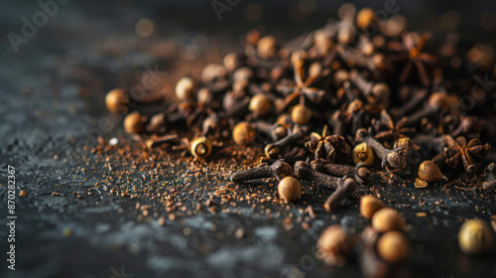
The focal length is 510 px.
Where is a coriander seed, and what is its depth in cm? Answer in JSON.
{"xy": [393, 246], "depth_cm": 8.1}
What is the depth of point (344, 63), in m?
0.135
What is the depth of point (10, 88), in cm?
14.9
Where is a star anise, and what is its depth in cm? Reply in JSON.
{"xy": [413, 57], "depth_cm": 13.3}
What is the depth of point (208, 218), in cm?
9.7
